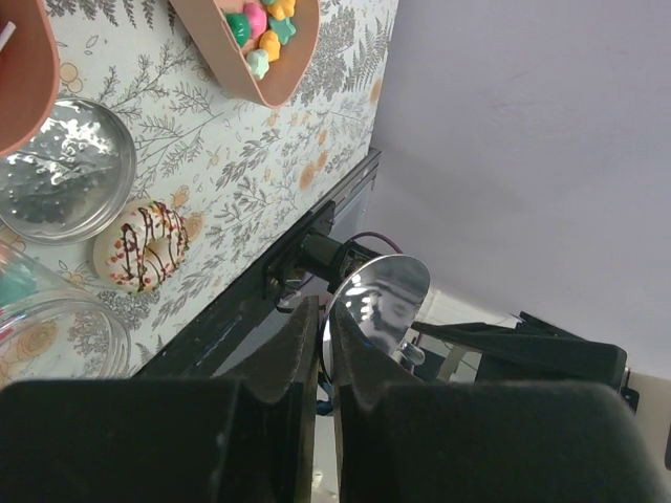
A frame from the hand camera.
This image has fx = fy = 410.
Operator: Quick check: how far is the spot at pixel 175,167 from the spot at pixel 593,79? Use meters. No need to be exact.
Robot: 0.58
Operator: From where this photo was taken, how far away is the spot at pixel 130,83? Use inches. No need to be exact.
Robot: 10
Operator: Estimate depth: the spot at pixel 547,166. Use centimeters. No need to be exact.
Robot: 67
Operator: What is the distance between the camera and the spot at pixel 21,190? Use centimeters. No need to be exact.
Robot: 22
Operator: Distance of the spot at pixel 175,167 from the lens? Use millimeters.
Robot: 320
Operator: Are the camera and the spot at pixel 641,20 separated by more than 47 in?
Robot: No.
